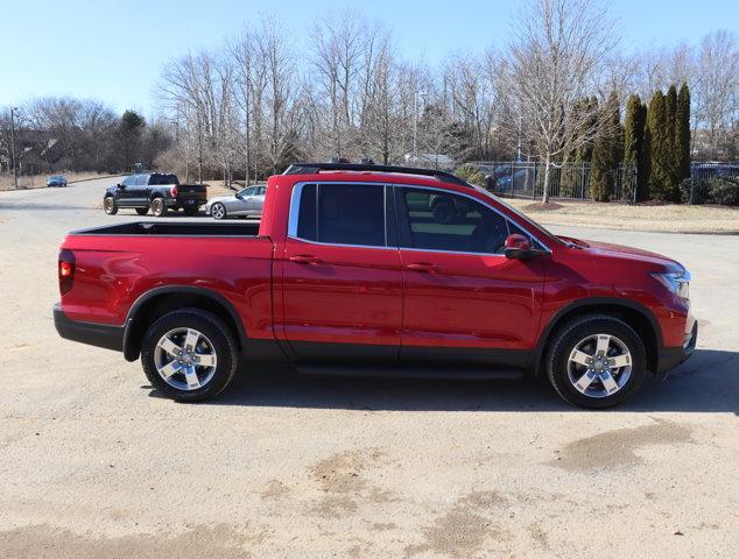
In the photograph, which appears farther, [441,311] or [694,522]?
[441,311]

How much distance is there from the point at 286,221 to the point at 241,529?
2.37 meters

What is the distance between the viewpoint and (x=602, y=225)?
955 inches

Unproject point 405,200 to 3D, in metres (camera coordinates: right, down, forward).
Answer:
(0.27, -0.61, 5.06)

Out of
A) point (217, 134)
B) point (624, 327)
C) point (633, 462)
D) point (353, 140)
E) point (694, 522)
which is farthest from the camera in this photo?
point (217, 134)

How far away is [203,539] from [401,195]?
285cm

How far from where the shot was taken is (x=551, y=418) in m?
4.93

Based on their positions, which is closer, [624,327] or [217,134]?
[624,327]

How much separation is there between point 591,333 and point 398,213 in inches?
67.8

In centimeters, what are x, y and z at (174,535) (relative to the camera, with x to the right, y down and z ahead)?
(-99, 130, 334)

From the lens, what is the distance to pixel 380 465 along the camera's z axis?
4.14 m

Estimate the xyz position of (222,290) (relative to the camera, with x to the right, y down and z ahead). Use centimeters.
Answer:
(-111, 8, 493)

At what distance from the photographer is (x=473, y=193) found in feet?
16.7

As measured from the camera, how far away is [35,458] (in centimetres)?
420

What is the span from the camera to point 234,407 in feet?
16.8

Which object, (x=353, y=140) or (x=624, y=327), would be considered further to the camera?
(x=353, y=140)

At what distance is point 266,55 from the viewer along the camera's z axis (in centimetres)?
3931

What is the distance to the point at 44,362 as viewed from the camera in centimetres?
619

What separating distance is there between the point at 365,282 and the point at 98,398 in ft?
7.75

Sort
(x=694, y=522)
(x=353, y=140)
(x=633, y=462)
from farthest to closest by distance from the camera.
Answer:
(x=353, y=140) → (x=633, y=462) → (x=694, y=522)

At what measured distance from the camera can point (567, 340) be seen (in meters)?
4.96

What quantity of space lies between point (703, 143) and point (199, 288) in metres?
78.5

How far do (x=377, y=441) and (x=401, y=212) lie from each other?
1.72m
